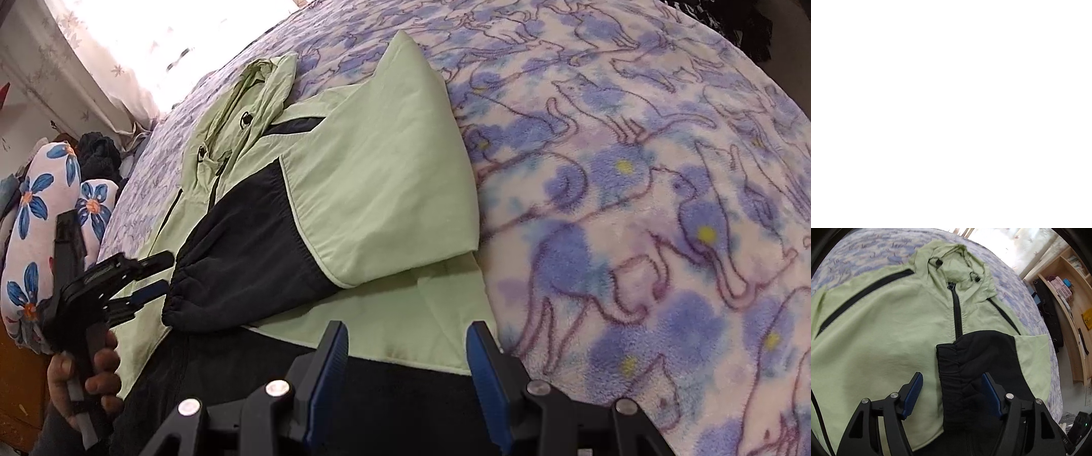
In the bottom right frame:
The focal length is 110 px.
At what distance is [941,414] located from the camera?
11.2 centimetres

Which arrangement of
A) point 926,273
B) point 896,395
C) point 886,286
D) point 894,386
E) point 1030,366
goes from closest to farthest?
point 896,395 < point 894,386 < point 886,286 < point 926,273 < point 1030,366

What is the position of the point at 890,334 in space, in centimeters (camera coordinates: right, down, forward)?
(-7.5, -1.6, 11.9)

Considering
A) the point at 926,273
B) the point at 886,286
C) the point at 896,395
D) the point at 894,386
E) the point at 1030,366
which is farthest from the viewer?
the point at 1030,366

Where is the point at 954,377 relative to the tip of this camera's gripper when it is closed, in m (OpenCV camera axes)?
(0.005, 0.003, 0.002)

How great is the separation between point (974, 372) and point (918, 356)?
0.08m

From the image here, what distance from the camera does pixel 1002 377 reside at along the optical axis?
6.31 inches

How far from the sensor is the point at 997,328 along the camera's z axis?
0.22 meters

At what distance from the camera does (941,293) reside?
180mm

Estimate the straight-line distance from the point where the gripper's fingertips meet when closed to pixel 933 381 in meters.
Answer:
0.02

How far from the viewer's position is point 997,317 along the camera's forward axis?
0.23 meters

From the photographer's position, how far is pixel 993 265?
17.47 inches

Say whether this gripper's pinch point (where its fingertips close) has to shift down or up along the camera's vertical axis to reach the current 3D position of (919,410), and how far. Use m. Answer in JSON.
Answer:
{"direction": "down", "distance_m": 0.036}

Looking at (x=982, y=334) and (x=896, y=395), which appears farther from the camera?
(x=982, y=334)

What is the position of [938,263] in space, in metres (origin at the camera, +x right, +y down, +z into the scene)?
(-0.026, -0.187, 0.187)

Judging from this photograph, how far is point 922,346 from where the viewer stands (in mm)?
133

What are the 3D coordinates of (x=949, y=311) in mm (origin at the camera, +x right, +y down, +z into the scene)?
(-2, -61, 175)

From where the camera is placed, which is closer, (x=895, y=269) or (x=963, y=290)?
(x=895, y=269)

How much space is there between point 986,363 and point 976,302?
0.13 m

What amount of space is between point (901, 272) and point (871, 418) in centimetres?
22.0

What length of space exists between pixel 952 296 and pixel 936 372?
0.474 feet

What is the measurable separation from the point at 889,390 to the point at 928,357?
63 millimetres

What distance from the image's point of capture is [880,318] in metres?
0.12

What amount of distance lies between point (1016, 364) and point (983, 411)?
124mm

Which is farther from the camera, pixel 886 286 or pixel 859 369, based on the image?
pixel 886 286

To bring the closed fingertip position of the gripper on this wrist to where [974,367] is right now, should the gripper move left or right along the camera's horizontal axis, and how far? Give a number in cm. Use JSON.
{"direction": "right", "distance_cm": 3.3}

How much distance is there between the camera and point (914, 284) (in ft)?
0.50
